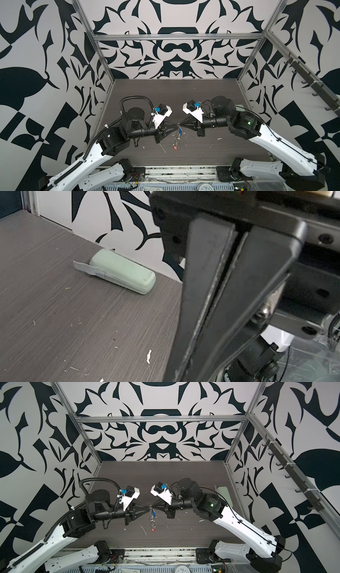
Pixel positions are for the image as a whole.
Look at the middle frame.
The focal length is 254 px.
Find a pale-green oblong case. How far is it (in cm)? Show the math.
Location: (123, 275)
Edges: (91, 259), (154, 283)
Size in pixels = sqrt((154 - 91)**2 + (283 - 259)**2) = 67 px
Real size ~ 17.8 cm
Depth = focal length * real size / size in pixels = 254 * 17.8 / 67 = 67.5 cm
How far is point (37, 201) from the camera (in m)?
0.845
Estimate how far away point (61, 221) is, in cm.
86.6
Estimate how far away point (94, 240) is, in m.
0.865
